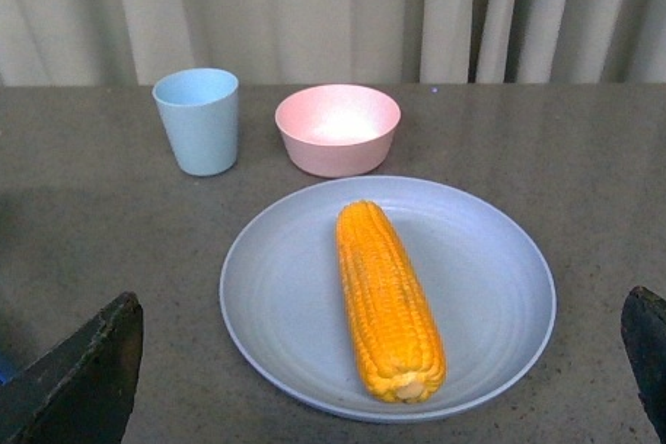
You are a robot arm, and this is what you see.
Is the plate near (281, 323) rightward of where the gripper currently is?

no

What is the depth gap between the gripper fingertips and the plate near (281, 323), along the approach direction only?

208 mm

